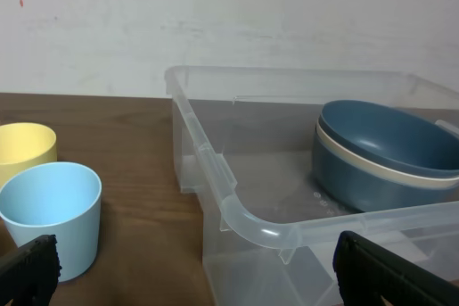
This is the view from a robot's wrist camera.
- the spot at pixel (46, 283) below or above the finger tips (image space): below
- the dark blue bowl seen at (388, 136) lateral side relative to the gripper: right
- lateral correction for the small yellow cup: left
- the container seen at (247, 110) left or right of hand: right
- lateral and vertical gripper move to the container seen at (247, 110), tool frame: 81 mm right, 64 mm down
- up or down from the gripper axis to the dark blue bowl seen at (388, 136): down
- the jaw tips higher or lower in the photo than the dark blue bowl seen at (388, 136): lower
